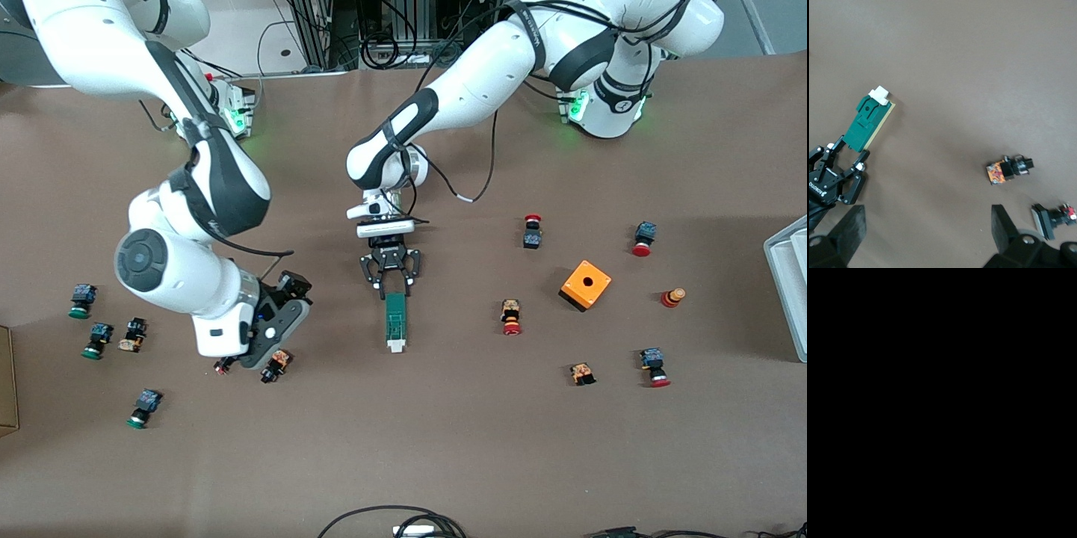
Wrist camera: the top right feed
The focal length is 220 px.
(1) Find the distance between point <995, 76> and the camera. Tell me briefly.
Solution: In this image, the depth of point <995, 76> is roughly 389 mm.
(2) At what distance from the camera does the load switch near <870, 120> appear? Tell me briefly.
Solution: From where the picture was taken, the load switch near <870, 120> is about 397 mm away.
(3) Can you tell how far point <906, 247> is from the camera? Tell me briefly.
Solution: The z-distance from the camera to point <906, 247> is 442 mm.
